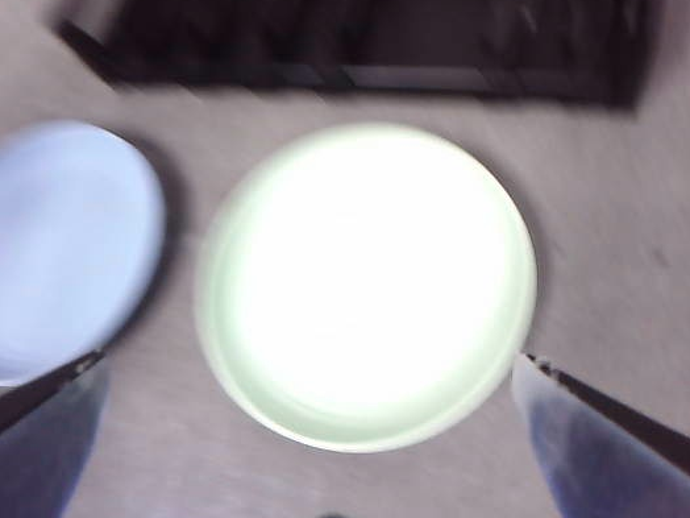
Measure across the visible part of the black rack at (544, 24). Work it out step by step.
True span ~ 39.1 cm
Opposite edges: (58, 22), (651, 22)
Span in the image = 651 - 58 = 593 px
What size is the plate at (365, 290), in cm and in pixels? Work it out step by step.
True span ~ 20.8 cm
Opposite edges: (244, 409), (485, 169)
Span in the image = sqrt((485 - 244)**2 + (409 - 169)**2) = 340 px
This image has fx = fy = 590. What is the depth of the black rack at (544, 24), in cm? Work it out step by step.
Depth = focal length * true span / span in the image = 590 * 39.1 / 593 = 38.9 cm
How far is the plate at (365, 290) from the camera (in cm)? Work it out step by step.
Depth = focal length * true span / span in the image = 590 * 20.8 / 340 = 36.1 cm
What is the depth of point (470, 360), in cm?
34.1
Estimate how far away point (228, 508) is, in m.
0.352
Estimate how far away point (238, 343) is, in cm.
38.6
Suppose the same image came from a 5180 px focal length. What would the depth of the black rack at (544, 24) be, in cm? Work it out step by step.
Depth = focal length * true span / span in the image = 5180 * 39.1 / 593 = 341.5 cm
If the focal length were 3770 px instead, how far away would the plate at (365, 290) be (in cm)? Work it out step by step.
Depth = focal length * true span / span in the image = 3770 * 20.8 / 340 = 230.6 cm
